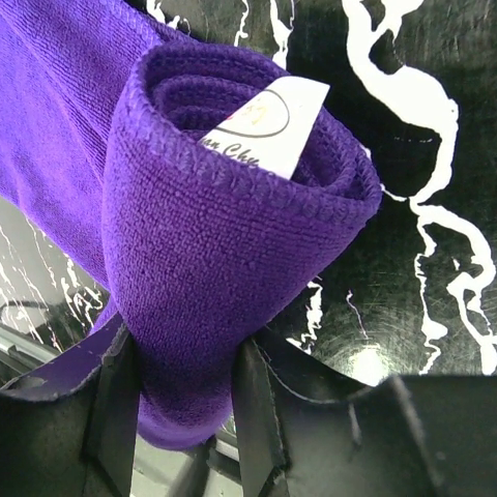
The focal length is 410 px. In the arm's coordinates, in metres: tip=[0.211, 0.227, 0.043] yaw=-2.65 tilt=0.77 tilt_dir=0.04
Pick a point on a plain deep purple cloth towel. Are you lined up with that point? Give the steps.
Plain deep purple cloth towel: pixel (80, 106)
Going straight down, the gripper lands at: (236, 267)
Gap right in the picture ≈ -0.068 m
Gap up in the picture ≈ 0.059 m
Picture right, in the arm's axes = (cos(yaw), sin(yaw)) = (cos(-2.65), sin(-2.65)) = (-0.882, -0.472)
Picture up, in the arm's axes = (-sin(yaw), cos(yaw)) = (0.472, -0.882)
Move = gap right × picture right + gap up × picture up = -0.068 × (-0.882, -0.472) + 0.059 × (0.472, -0.882) = (0.088, -0.020) m
Goal = tip + move = (0.211, 0.227) + (0.088, -0.020) = (0.299, 0.207) m
Distance to move = √(0.088² + (-0.020)²) = 0.090 m
Lined up (within 0.02 m)? 0.090 ≥ 0.02, so no
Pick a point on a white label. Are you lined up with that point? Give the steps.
White label: pixel (264, 135)
Going straight down, the gripper lands at: (236, 267)
Gap right in the picture ≈ 0.031 m
Gap up in the picture ≈ 0.070 m
Picture right, in the arm's axes = (cos(yaw), sin(yaw)) = (cos(-2.65), sin(-2.65)) = (-0.882, -0.472)
Picture up, in the arm's axes = (-sin(yaw), cos(yaw)) = (0.472, -0.882)
Move = gap right × picture right + gap up × picture up = 0.031 × (-0.882, -0.472) + 0.070 × (0.472, -0.882) = (0.006, -0.076) m
Goal = tip + move = (0.211, 0.227) + (0.006, -0.076) = (0.217, 0.151) m
Distance to move = √(0.006² + (-0.076)²) = 0.076 m
Lined up (within 0.02 m)? 0.076 ≥ 0.02, so no
